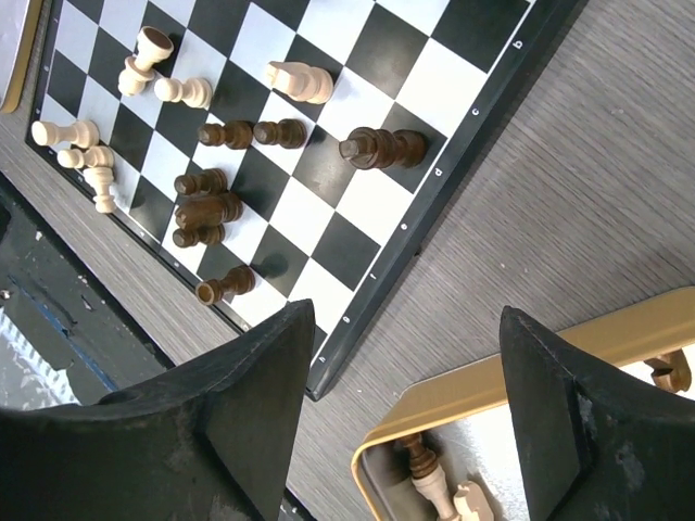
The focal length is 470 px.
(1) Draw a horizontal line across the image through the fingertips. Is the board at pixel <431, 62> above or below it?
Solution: Above.
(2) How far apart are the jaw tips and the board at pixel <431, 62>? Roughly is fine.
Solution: 12 cm.
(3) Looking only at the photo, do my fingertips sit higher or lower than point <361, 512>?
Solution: Higher.
